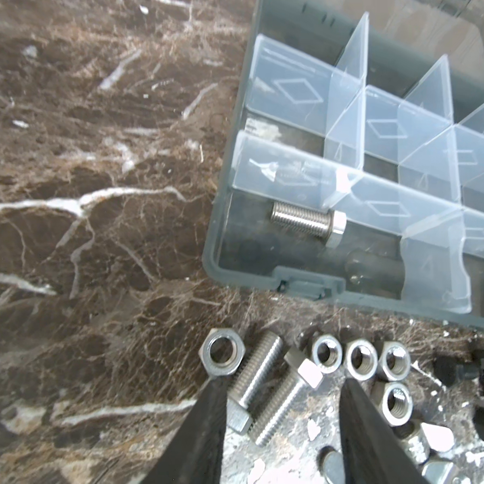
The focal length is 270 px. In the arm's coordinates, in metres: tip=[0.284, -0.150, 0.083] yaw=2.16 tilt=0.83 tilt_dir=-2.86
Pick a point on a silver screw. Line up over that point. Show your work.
Silver screw: pixel (326, 226)
Spot straight below the gripper: (244, 375)
Error right in the picture ≈ 0.051 m
Error up in the picture ≈ 0.086 m
Picture right, in the arm's axes = (cos(yaw), sin(yaw)) = (cos(2.16), sin(2.16)) = (-0.556, 0.831)
Picture up, in the arm's axes = (-sin(yaw), cos(yaw)) = (-0.831, -0.556)
Move = error right * picture right + error up * picture up = 0.051 * (-0.556, 0.831) + 0.086 * (-0.831, -0.556) = (-0.100, -0.005) m
Target = tip + move = (0.284, -0.150) + (-0.100, -0.005) = (0.184, -0.155) m
Distance to move = sqrt((-0.100)^2 + (-0.005)^2) = 0.100 m
Lined up to begin with (within 0.02 m)? 0.100 >= 0.02, so no
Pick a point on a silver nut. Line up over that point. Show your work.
Silver nut: pixel (218, 368)
Spot straight below the gripper: (244, 375)
Error right in the picture ≈ -0.014 m
Error up in the picture ≈ 0.003 m
Picture right, in the arm's axes = (cos(yaw), sin(yaw)) = (cos(2.16), sin(2.16)) = (-0.556, 0.831)
Picture up, in the arm's axes = (-sin(yaw), cos(yaw)) = (-0.831, -0.556)
Move = error right * picture right + error up * picture up = -0.014 * (-0.556, 0.831) + 0.003 * (-0.831, -0.556) = (0.005, -0.013) m
Target = tip + move = (0.284, -0.150) + (0.005, -0.013) = (0.289, -0.163) m
Distance to move = sqrt(0.005^2 + (-0.013)^2) = 0.014 m
Lined up to begin with (within 0.02 m)? 0.014 < 0.02, so yes
